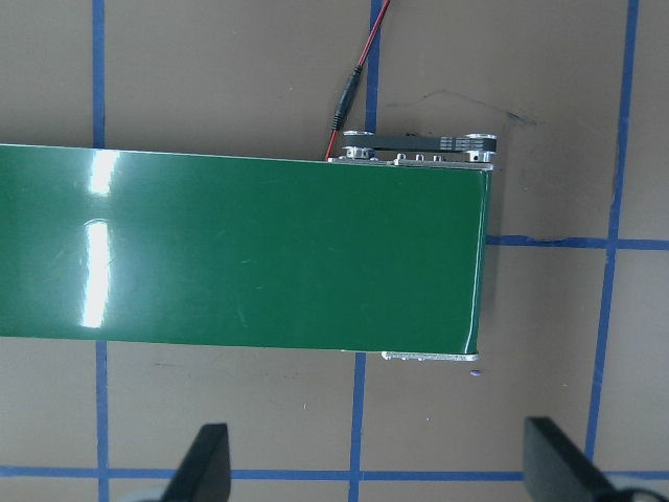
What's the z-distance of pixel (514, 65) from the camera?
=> 44.1 cm
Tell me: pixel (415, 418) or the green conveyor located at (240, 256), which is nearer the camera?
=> the green conveyor located at (240, 256)
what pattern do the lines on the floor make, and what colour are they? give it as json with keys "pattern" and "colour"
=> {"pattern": "grid", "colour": "blue"}
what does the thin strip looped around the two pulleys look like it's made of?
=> it looks like it's made of black rubber.
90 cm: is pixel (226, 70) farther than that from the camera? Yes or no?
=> no
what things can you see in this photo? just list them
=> green conveyor, drive belt, cable, floor with blue lines, gripper fingers
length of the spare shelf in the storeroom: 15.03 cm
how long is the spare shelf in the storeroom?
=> the spare shelf in the storeroom is 15.03 cm long.
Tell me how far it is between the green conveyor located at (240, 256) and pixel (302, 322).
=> 7.2 cm
